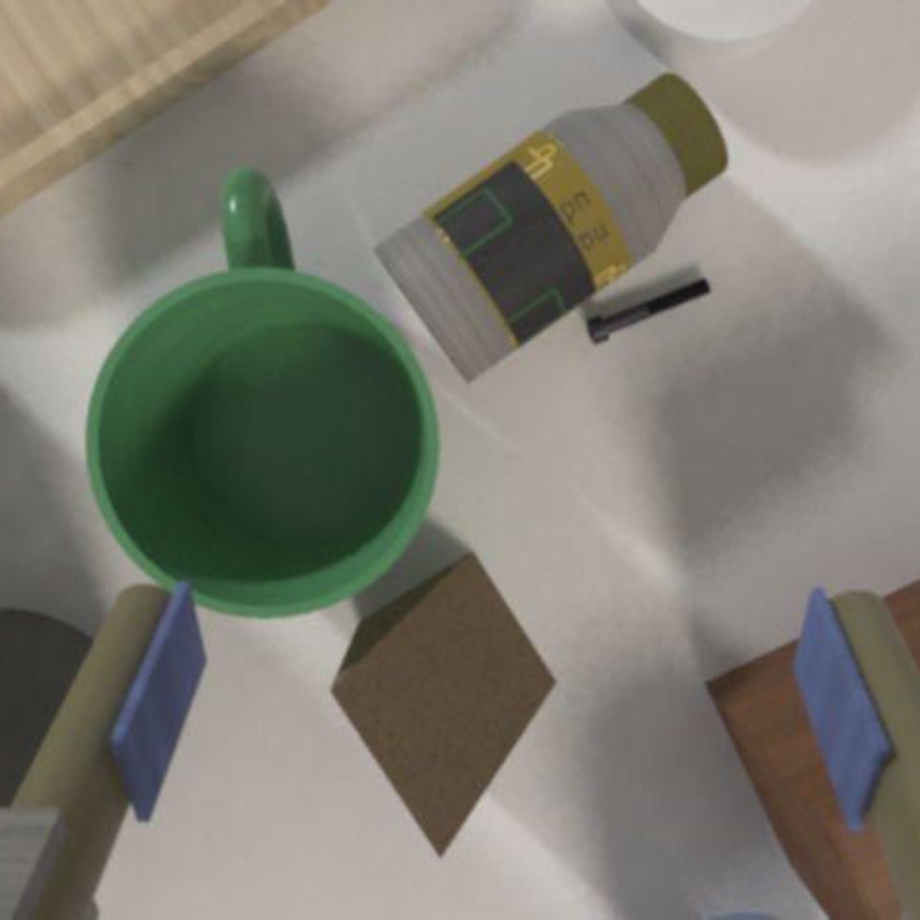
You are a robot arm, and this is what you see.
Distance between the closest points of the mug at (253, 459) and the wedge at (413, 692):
1.7 centimetres
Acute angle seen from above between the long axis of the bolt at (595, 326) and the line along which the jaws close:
22°
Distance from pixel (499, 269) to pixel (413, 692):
10.5 centimetres
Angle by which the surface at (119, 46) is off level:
0°
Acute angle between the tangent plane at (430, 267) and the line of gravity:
72°
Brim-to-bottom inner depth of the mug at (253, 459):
5.8 centimetres
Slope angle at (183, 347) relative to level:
85°
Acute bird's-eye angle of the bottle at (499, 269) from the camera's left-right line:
35°
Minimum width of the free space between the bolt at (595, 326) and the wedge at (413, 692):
6.9 centimetres
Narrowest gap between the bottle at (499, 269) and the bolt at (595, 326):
0.9 centimetres
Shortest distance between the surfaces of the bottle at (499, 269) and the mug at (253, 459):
0.8 centimetres
